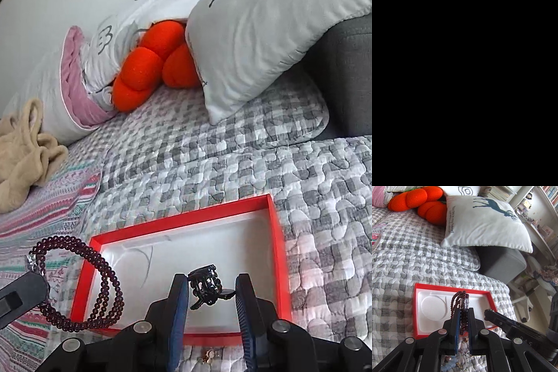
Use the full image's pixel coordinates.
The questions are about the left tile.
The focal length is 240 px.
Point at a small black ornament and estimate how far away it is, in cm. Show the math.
Location: (205, 288)
Endpoints: (201, 267), (214, 304)
Apparent size = √((214 − 201)² + (304 − 267)²) = 39 px
Real size ≈ 2.1 cm
Depth = focal length × real size ÷ apparent size = 240 × 2.1 ÷ 39 = 12.9 cm
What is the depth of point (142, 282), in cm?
19.2
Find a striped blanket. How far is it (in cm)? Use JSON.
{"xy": [36, 235], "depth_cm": 54.2}
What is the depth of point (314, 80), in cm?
34.5
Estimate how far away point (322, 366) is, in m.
0.06
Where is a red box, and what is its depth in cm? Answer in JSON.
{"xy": [275, 231], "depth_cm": 14.3}
